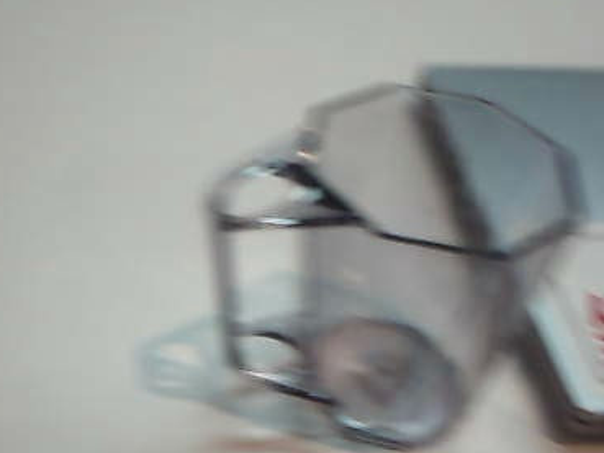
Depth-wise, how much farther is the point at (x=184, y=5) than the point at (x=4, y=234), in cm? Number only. 17.5
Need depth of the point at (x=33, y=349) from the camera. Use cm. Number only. 27.8
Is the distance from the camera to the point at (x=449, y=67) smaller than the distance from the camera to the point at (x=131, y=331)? Nope
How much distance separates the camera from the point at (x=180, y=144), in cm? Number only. 38.3
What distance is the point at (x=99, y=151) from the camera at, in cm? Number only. 37.2
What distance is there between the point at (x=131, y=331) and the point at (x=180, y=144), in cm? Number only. 12.5
